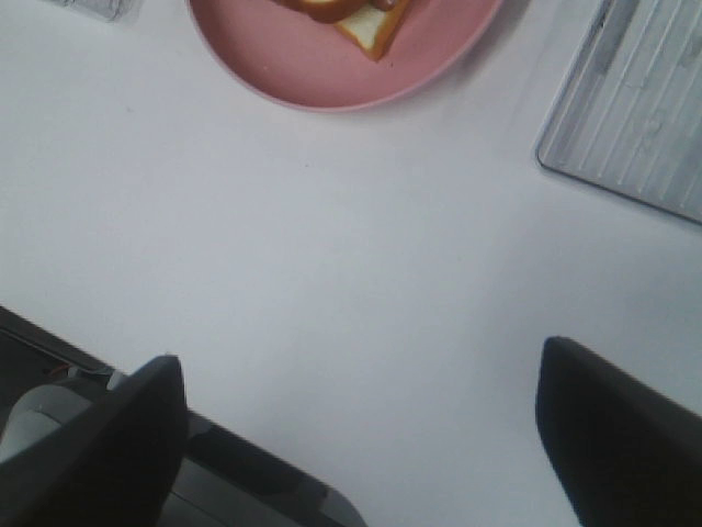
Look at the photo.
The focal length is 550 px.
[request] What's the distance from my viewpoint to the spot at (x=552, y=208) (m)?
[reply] Around 0.314 metres
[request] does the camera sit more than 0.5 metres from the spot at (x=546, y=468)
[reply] No
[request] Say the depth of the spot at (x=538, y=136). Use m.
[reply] Around 0.316 metres
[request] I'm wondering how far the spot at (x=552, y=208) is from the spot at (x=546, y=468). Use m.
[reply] Around 0.148 metres
